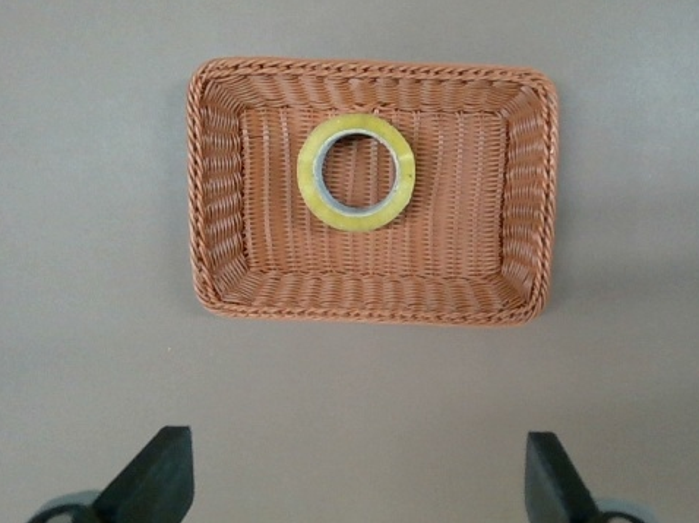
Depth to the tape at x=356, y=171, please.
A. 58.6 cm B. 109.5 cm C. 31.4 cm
A

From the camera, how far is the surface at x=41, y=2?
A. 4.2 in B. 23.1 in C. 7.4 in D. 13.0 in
B

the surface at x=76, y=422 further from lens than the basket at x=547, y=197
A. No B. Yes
B

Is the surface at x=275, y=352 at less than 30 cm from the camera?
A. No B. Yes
A

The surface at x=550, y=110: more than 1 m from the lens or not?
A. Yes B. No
B

